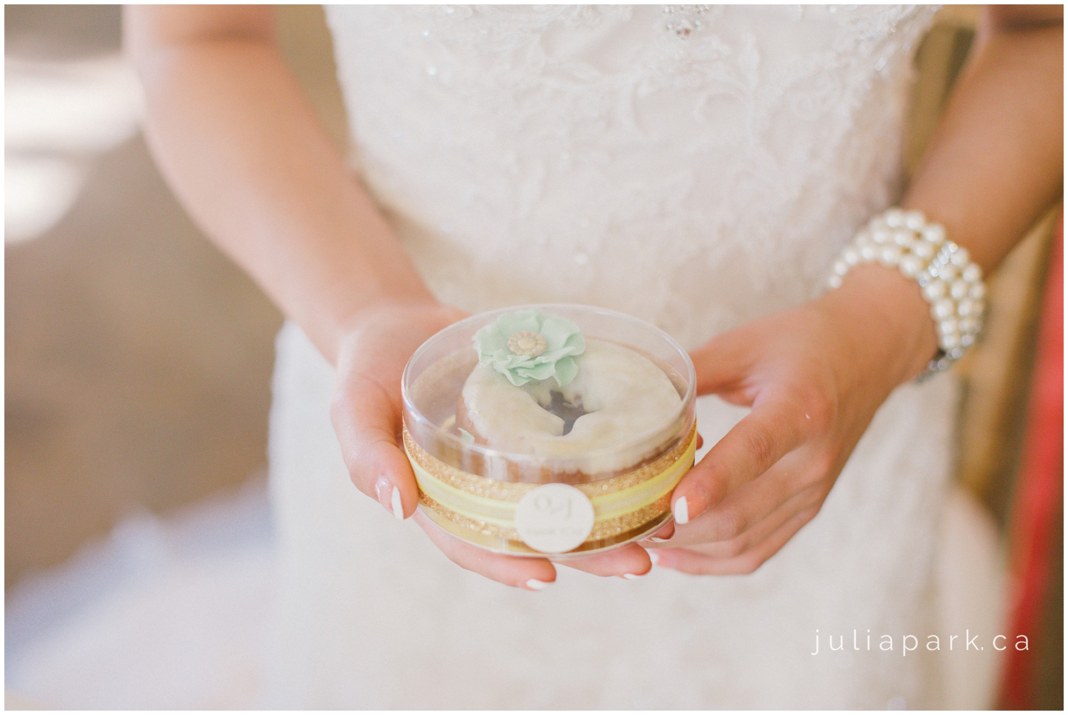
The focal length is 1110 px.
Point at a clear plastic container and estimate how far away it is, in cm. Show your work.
Location: (536, 454)
Endpoints: (406, 446), (694, 424)
Apparent size = √((694 - 406)² + (446 - 424)²) = 289 px
Actual size ≈ 9.6 cm
Distance from the camera = focal length × actual size / apparent size = 1110 × 9.6 / 289 = 36.9 cm
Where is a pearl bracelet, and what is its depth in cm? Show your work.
Location: (927, 271)
Endpoints: (872, 219), (976, 337)
Apparent size = √((976 - 872)² + (337 - 219)²) = 157 px
Actual size ≈ 7.1 cm
Distance from the camera = focal length × actual size / apparent size = 1110 × 7.1 / 157 = 50.2 cm
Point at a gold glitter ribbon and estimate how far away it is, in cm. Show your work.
Location: (500, 498)
Endpoints: (421, 502), (668, 496)
Apparent size = √((668 - 421)² + (502 - 496)²) = 247 px
Actual size ≈ 8.3 cm
Distance from the camera = focal length × actual size / apparent size = 1110 × 8.3 / 247 = 37.3 cm
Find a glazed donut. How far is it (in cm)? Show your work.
Location: (590, 395)
Endpoints: (458, 419), (676, 391)
Apparent size = √((676 - 458)² + (419 - 391)²) = 220 px
Actual size ≈ 7.3 cm
Distance from the camera = focal length × actual size / apparent size = 1110 × 7.3 / 220 = 36.8 cm
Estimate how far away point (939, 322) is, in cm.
50.1
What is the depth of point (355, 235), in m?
0.507
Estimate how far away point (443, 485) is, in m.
0.375
